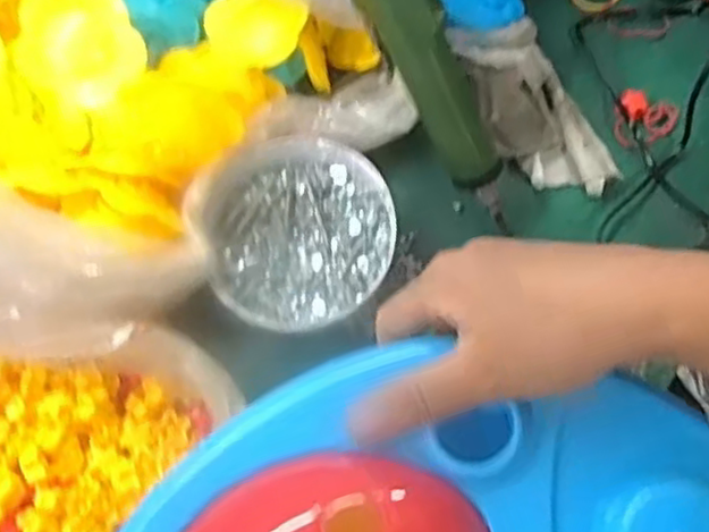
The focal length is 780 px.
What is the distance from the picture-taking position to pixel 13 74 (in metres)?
0.566

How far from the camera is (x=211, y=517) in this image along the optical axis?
0.310m

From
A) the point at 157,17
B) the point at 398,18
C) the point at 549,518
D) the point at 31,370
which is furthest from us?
the point at 157,17

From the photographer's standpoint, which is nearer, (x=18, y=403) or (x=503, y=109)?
(x=18, y=403)

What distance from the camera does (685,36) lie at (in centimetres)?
64.9

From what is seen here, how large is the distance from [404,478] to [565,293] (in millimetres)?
94

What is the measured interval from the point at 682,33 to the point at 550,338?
0.487 m

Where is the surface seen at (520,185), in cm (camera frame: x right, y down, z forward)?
(13.7, -6.6, 62.9)

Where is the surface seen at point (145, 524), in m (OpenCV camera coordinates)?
(-0.081, 0.103, 0.321)

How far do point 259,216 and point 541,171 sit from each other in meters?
0.224

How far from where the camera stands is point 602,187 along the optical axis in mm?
615

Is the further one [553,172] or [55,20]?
[553,172]

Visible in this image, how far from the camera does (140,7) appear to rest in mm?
603

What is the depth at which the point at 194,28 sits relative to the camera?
0.618m

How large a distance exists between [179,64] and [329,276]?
0.631 feet

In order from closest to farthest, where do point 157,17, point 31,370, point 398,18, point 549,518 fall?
point 549,518 < point 398,18 < point 31,370 < point 157,17

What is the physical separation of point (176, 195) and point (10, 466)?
0.701 ft

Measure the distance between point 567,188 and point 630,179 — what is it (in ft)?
0.174

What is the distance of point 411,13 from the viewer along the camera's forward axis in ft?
1.624

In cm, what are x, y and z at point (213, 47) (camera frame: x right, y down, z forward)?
(-10.3, -16.5, 60.5)

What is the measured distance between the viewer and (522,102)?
61.2 cm

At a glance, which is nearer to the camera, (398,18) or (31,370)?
(398,18)

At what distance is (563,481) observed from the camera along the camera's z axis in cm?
30.5
